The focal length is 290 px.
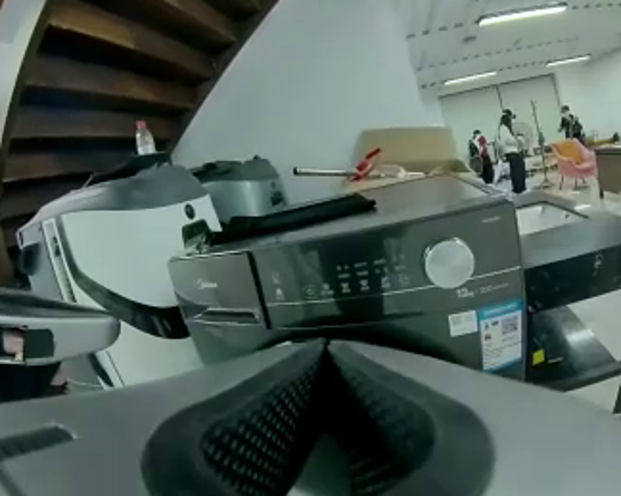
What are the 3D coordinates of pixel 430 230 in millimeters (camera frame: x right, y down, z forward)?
(166, -21, 385)

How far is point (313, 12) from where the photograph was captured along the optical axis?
1.66m

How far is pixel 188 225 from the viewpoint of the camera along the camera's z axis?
0.97 metres

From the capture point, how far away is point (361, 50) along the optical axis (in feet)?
5.78

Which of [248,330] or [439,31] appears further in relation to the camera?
[439,31]

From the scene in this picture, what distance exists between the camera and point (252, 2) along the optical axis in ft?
4.95

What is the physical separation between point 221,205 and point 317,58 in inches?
50.02

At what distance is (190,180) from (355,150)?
1236 mm

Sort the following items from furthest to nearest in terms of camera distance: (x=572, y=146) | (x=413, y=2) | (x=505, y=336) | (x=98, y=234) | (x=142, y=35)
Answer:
(x=572, y=146) → (x=413, y=2) → (x=142, y=35) → (x=98, y=234) → (x=505, y=336)

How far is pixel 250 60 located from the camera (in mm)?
1827

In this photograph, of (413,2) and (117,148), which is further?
(413,2)

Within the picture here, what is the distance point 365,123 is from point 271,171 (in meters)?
0.78

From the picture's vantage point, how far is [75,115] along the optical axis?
134.5 centimetres

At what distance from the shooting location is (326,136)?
1.96 m

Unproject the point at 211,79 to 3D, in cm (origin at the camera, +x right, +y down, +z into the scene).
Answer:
(-76.3, -124.6, 189.6)

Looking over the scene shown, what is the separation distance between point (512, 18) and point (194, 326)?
186.03 inches

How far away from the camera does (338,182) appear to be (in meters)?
2.06

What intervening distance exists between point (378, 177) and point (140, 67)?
5.198ft

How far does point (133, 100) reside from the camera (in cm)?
153.1

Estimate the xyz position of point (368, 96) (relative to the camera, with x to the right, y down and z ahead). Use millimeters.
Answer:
(421, -1077, 1869)

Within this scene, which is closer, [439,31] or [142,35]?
[142,35]

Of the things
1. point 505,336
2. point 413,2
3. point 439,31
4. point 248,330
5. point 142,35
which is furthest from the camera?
point 439,31

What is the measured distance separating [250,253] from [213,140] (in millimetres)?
1903
